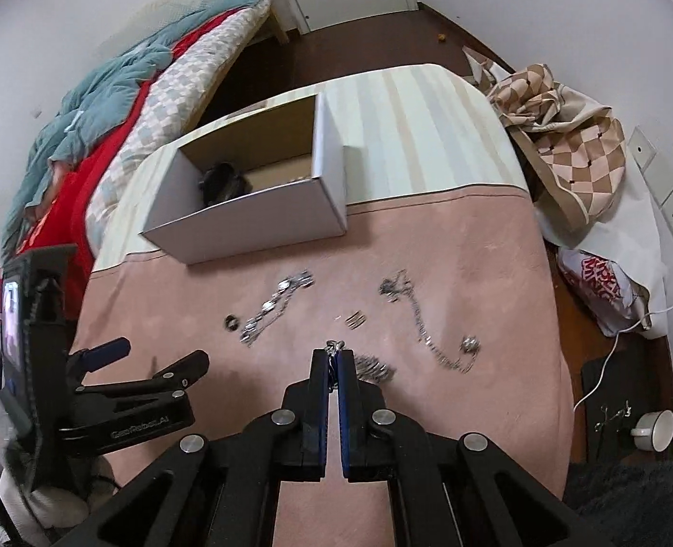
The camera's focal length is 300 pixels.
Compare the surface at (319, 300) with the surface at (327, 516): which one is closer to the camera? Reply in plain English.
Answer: Of the two, the surface at (319, 300) and the surface at (327, 516), the one nearest the camera is the surface at (327, 516).
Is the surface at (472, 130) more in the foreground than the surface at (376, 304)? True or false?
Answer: false
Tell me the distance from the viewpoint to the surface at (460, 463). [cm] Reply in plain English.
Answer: The picture puts the surface at (460, 463) at a depth of 5.4 centimeters.
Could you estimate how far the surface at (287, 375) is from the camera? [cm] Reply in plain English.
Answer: The distance from the camera to the surface at (287, 375) is 20.1 centimeters.
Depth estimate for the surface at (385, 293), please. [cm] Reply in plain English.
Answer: The picture puts the surface at (385, 293) at a depth of 20.8 centimeters.
